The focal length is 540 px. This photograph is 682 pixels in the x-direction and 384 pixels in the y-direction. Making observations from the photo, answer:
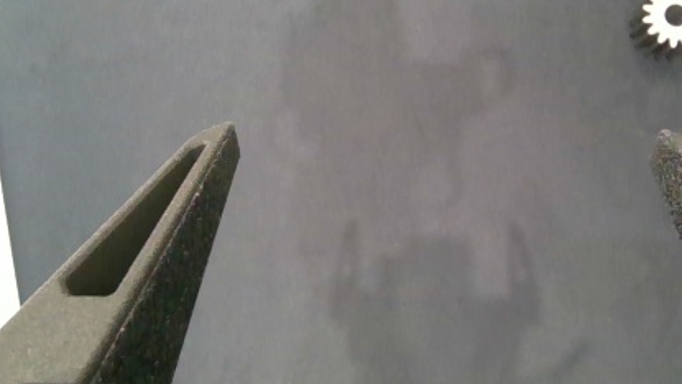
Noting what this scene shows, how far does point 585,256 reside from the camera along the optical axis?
0.34 meters

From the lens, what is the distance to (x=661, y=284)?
0.33 metres

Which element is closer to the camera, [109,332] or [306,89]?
[109,332]

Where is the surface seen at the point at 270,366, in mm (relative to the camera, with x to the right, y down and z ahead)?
(-45, 114, 364)

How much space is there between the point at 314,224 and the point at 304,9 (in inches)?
5.88

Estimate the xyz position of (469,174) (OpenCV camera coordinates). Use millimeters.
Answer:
(86, -12, 349)

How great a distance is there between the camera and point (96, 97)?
388 millimetres

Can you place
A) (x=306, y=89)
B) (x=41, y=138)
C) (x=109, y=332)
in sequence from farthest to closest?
(x=41, y=138) → (x=306, y=89) → (x=109, y=332)

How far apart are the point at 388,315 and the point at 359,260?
0.135 feet

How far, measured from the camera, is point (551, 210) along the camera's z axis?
33.9 centimetres

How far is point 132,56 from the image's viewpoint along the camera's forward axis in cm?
38.6

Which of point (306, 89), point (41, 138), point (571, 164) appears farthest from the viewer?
point (41, 138)

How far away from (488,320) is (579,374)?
2.62 inches

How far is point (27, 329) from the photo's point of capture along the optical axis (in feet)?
0.25

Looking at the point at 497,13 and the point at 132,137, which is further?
the point at 132,137

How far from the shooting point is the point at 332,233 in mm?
361

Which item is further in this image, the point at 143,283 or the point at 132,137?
the point at 132,137

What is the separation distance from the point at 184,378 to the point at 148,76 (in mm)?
206

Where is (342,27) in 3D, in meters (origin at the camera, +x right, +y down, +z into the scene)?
(0.002, -0.114, 0.365)

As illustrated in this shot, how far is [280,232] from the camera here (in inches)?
14.43

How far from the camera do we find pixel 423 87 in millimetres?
355

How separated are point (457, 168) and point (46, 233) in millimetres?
283

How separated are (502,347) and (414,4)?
237 mm
